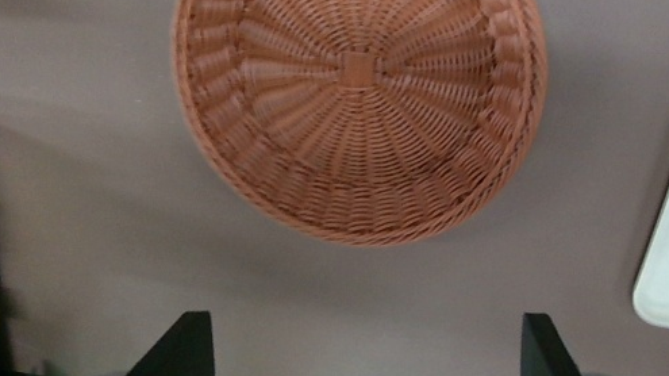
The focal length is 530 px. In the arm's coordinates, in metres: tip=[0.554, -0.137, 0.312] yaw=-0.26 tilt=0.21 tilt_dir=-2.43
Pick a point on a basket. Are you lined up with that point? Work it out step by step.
Basket: at (360, 54)
Where the gripper would land: (435, 96)
Error right in the picture ≈ -0.064 m
Error up in the picture ≈ 0.034 m
Picture right, in the arm's axes = (cos(yaw), sin(yaw)) = (cos(-0.26), sin(-0.26)) = (0.966, -0.257)
Picture up, in the arm's axes = (-sin(yaw), cos(yaw)) = (0.257, 0.966)
Move = error right × picture right + error up × picture up = -0.064 × (0.966, -0.257) + 0.034 × (0.257, 0.966) = (-0.053, 0.049) m
New position = tip + move = (0.554, -0.137) + (-0.053, 0.049) = (0.501, -0.088) m
Distance to move = √((-0.053)² + 0.049²) = 0.072 m
Lined up (within 0.02 m)? 0.072 ≥ 0.02, so no
